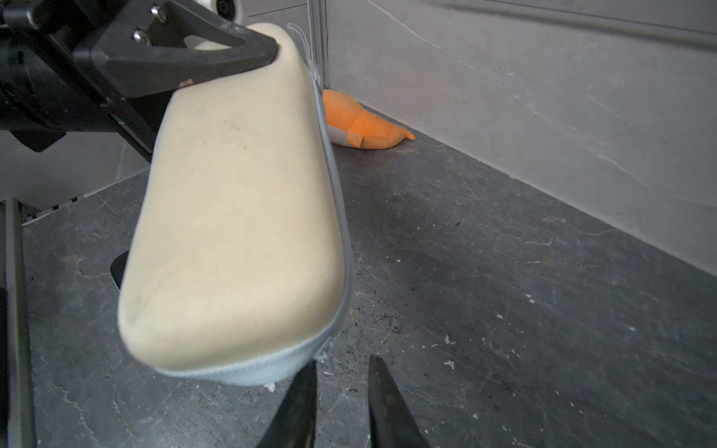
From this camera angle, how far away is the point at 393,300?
12.72 inches

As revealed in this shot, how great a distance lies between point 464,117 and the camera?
1.625 ft

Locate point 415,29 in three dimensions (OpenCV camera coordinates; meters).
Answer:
(0.137, -0.352, 0.485)

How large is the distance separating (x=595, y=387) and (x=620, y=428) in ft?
0.10

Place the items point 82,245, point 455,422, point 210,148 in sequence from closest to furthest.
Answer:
point 210,148 → point 455,422 → point 82,245

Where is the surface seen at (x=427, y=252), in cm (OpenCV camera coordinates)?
(12.0, 3.9, 36.7)

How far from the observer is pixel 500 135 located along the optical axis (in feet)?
1.52

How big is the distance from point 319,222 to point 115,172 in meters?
0.67

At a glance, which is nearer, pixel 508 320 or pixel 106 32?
pixel 106 32

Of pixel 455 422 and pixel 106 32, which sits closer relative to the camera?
pixel 106 32

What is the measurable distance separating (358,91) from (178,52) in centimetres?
61.8

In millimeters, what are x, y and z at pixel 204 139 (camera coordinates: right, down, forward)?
(-59, -33, 105)

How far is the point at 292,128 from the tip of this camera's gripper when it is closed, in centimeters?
9.2

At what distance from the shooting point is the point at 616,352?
0.923 ft

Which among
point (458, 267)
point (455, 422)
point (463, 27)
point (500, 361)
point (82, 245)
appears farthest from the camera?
point (463, 27)

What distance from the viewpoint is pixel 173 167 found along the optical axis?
99 mm

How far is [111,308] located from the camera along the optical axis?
32.4 cm

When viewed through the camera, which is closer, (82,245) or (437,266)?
(437,266)

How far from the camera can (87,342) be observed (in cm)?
29.9

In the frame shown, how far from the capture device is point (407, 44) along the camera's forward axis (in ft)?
1.68

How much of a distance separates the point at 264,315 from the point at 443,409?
0.886ft

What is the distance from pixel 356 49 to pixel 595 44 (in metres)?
0.45

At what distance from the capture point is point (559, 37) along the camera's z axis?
0.35 meters

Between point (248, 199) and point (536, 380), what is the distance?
13.34 inches

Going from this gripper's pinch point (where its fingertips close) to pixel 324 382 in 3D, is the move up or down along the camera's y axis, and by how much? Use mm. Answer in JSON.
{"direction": "down", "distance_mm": 107}

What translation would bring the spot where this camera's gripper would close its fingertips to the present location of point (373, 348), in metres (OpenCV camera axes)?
(0.032, 0.082, 0.193)

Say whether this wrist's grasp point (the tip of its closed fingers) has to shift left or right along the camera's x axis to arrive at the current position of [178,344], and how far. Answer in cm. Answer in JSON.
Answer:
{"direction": "left", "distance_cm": 4.2}
